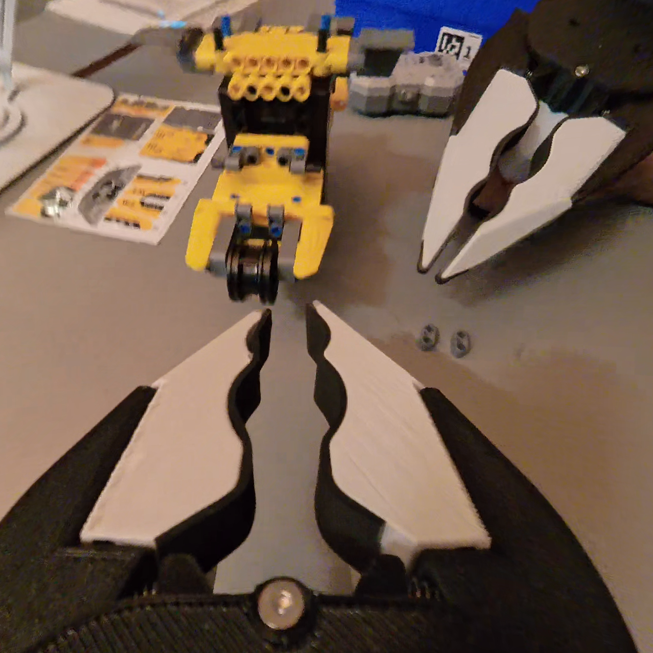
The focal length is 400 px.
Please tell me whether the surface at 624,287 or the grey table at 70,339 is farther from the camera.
I think the surface at 624,287.

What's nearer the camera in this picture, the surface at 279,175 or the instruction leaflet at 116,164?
That's the surface at 279,175.

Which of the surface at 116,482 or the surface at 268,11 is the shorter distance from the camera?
The surface at 116,482, it seems.

